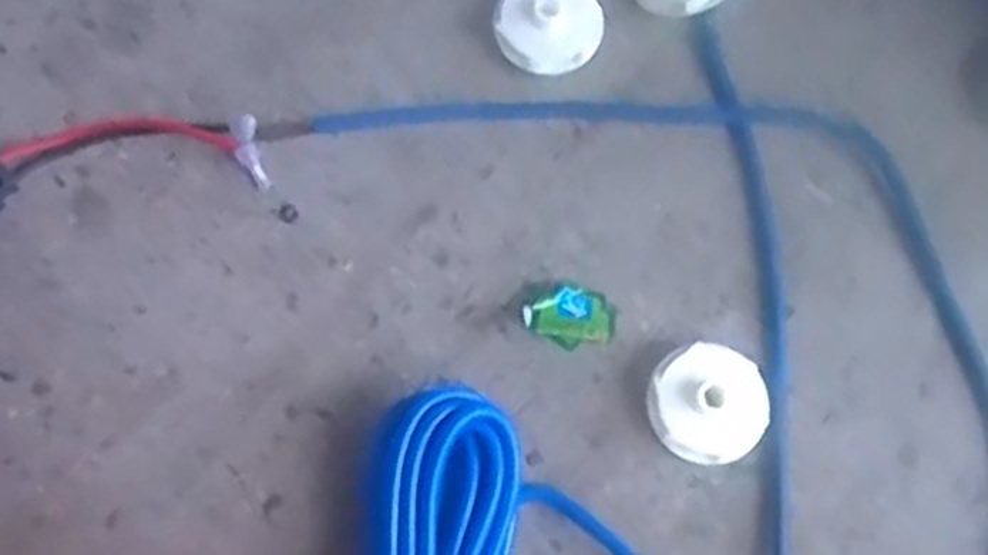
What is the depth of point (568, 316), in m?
0.489
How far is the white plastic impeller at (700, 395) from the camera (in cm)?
48.4
